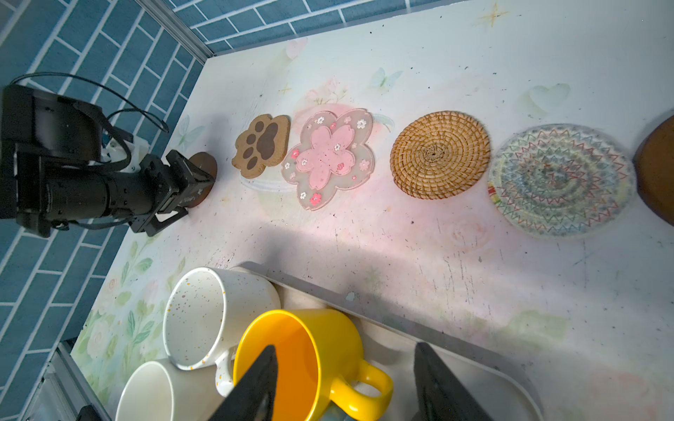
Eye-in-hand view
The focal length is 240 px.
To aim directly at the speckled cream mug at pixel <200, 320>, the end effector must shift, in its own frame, down.
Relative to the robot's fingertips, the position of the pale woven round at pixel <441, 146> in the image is higher.
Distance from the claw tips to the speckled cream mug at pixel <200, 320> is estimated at 0.250 m.
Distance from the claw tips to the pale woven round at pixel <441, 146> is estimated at 0.255 m.
